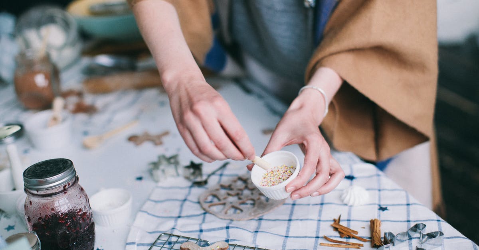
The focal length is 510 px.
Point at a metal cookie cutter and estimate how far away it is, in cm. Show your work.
Location: (411, 233)
Edges: (383, 240), (443, 237)
Size in pixels = sqrt((443 - 383)**2 + (240 - 237)**2) = 60 px
Actual size ~ 7.5 cm
Depth = focal length * actual size / size in pixels = 510 * 7.5 / 60 = 63.8 cm
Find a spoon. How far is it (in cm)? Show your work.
Location: (103, 137)
Edges: (84, 145), (137, 121)
Size in pixels = sqrt((137 - 84)**2 + (145 - 121)**2) = 58 px
Actual size ~ 10.9 cm
Depth = focal length * actual size / size in pixels = 510 * 10.9 / 58 = 95.8 cm
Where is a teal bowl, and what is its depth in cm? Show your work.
Location: (110, 27)
Edges: (76, 22), (139, 30)
Size in pixels = sqrt((139 - 76)**2 + (30 - 22)**2) = 64 px
Actual size ~ 15.0 cm
Depth = focal length * actual size / size in pixels = 510 * 15.0 / 64 = 119.5 cm
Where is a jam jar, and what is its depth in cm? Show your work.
Location: (58, 206)
Edges: (41, 161), (74, 249)
Size in pixels = sqrt((74 - 41)**2 + (249 - 161)**2) = 94 px
Actual size ~ 11.9 cm
Depth = focal length * actual size / size in pixels = 510 * 11.9 / 94 = 64.6 cm
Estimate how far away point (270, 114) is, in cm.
99.4
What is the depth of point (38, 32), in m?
1.218
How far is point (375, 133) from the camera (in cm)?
89.4
